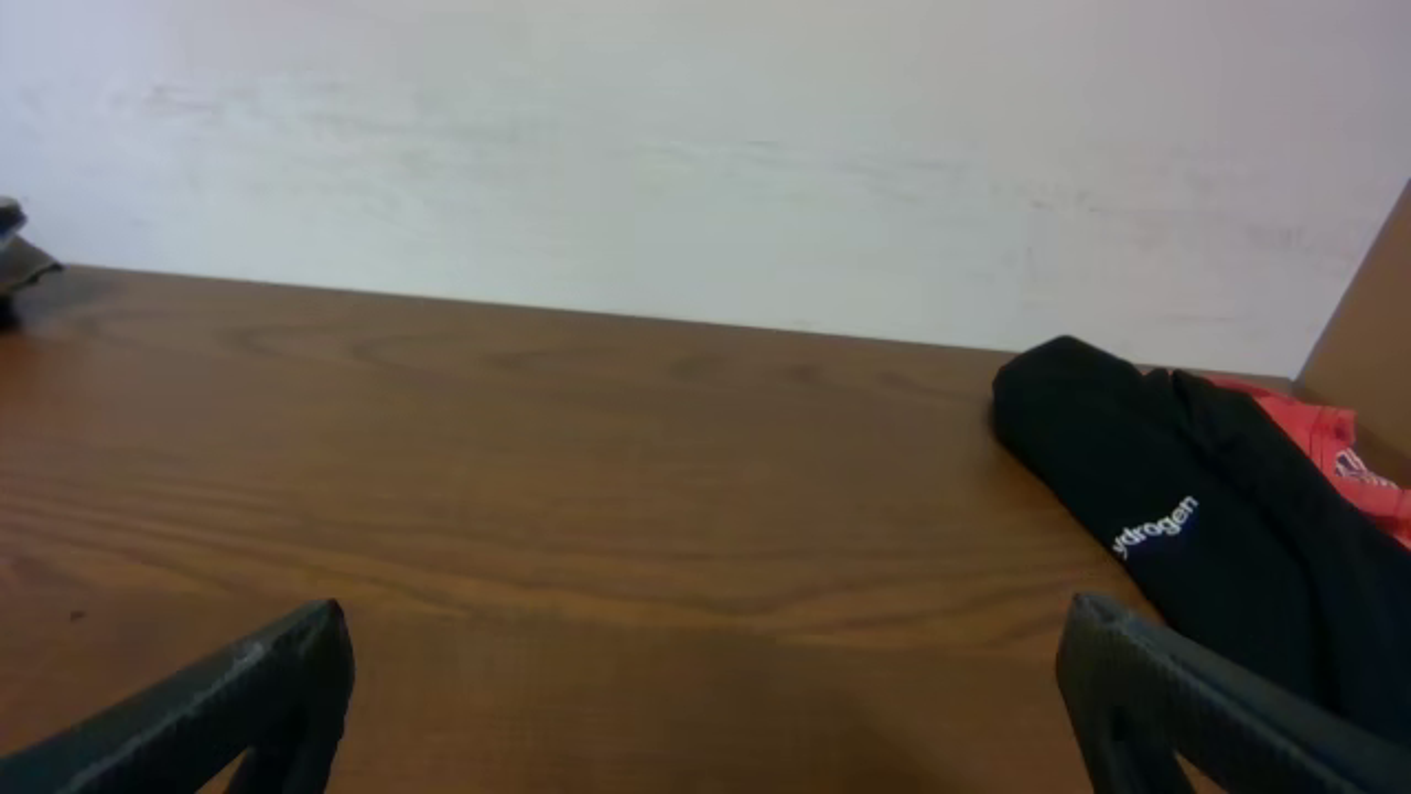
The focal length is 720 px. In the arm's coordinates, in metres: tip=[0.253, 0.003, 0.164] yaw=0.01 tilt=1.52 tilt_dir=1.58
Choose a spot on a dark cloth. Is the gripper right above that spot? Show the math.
Dark cloth: at (1271, 574)
Where the gripper would land: below the picture
Error right in the picture ≈ 0.305 m
Error up in the picture ≈ 0.215 m
Picture right, in the arm's axes = (cos(yaw), sin(yaw)) = (cos(0.01), sin(0.01)) = (1.000, 0.010)
Picture up, in the arm's axes = (-sin(yaw), cos(yaw)) = (-0.010, 1.000)
Move = error right × picture right + error up × picture up = 0.305 × (1.000, 0.010) + 0.215 × (-0.010, 1.000) = (0.303, 0.218) m
Target = tip + move = (0.253, 0.003) + (0.303, 0.218) = (0.556, 0.221) m
Distance to move = √(0.303² + 0.218²) = 0.373 m
Lined up (within 0.02 m)? 0.373 ≥ 0.02, so no
